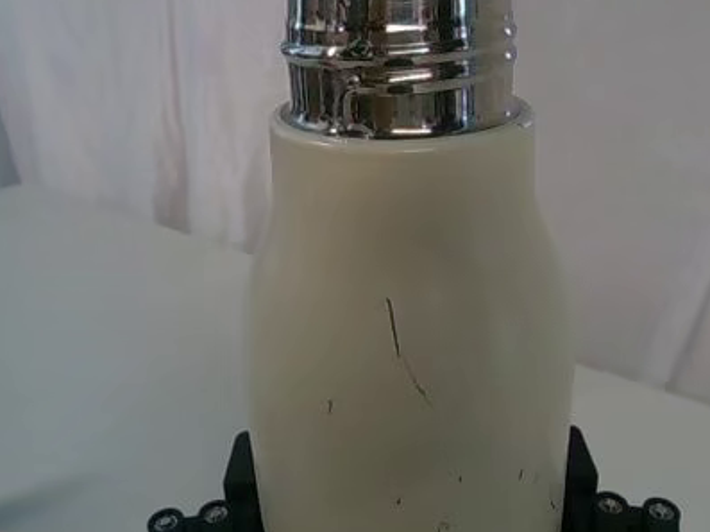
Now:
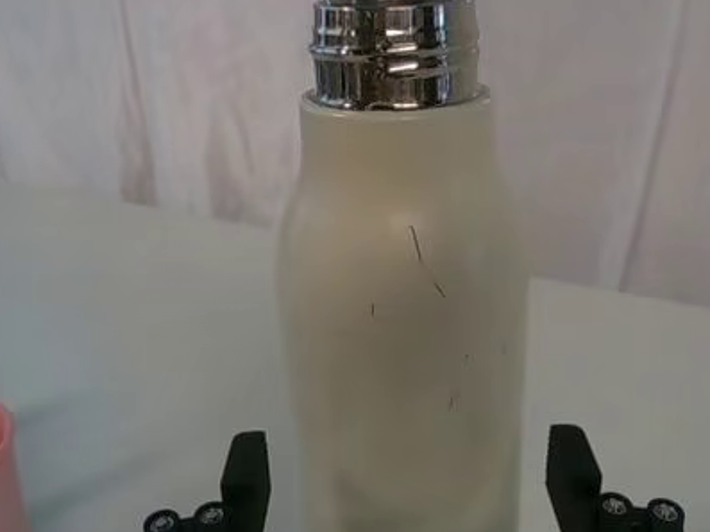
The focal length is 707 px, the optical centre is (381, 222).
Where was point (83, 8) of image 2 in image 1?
[130, 18]
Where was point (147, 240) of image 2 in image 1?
[180, 275]
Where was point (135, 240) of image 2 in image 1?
[167, 274]
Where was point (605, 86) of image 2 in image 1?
[678, 172]
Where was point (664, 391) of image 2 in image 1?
out of view
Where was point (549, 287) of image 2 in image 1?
[598, 377]
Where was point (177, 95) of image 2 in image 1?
[220, 119]
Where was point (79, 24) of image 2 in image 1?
[125, 34]
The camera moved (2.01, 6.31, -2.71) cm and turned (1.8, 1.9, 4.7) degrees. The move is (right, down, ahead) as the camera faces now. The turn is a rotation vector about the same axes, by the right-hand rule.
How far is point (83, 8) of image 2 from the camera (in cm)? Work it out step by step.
In image 1: (130, 18)
Lens distortion: small
With the camera's turn undone = (130, 18) rotated by (-1.8, -1.9, -4.7) degrees = (90, 62)
Shift in y = 62 - 8 = 54 px
Pixels from centre = 62 - 222 = -160 px
Depth = (focal length * move down - pixels from centre * move ahead) / shift = (707 * 6.31 - (-160) * (-2.71)) / 54 = (4461.17 - 433.6) / 54 = 4027.57 / 54 = 74.6 cm
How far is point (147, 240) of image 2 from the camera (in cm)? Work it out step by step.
In image 1: (180, 275)
Lens distortion: small
With the camera's turn undone = (180, 275) rotated by (-1.8, -1.9, -4.7) degrees = (160, 316)
Shift in y = 316 - 240 = 76 px
Pixels from centre = 316 - 222 = 94 px
Depth = (focal length * move down - pixels from centre * move ahead) / shift = (707 * 6.31 - 94 * (-2.71)) / 76 = (4461.17 - (-254.74)) / 76 = 4715.91 / 76 = 62.1 cm
